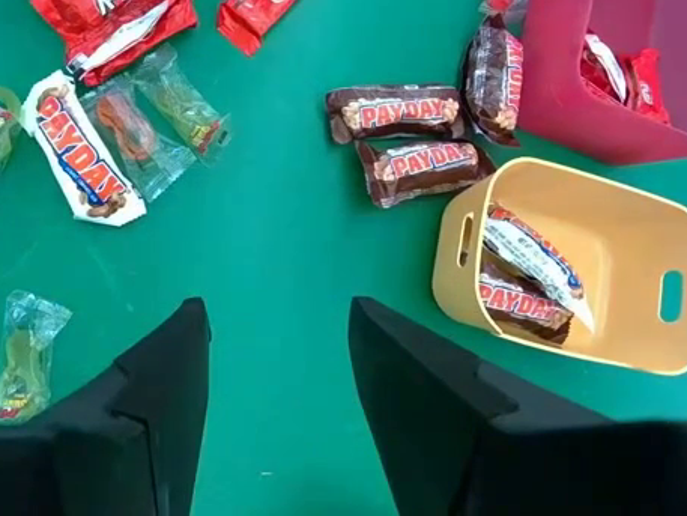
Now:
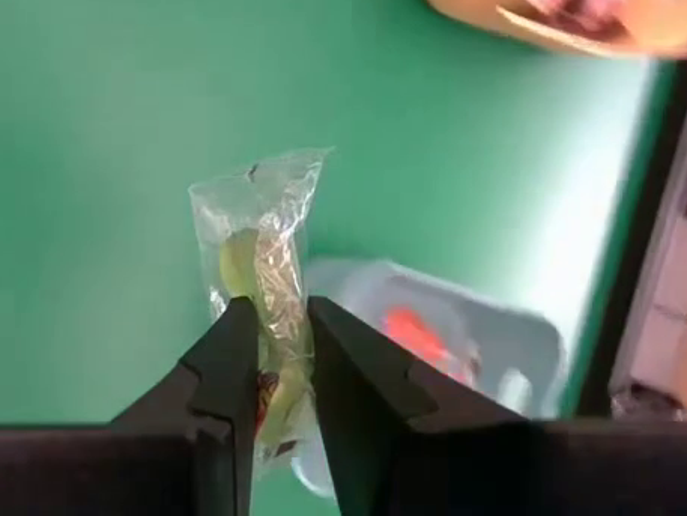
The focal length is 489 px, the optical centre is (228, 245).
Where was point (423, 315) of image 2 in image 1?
out of view
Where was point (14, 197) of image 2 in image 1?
hidden
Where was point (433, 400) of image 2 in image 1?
on the gripper
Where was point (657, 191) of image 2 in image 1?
out of view
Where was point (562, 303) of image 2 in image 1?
out of view
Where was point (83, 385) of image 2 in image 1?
out of view
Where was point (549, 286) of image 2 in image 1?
out of view
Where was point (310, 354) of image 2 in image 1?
on the gripper
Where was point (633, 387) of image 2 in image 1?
out of view
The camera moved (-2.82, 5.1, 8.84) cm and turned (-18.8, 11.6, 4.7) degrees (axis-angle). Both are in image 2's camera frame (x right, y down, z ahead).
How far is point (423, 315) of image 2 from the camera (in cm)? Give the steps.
In image 1: out of view, so can't triangulate
Estimated depth ≈ 28.1 cm
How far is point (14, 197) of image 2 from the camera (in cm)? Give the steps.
In image 1: hidden, so can't triangulate
Estimated depth ≈ 19.6 cm
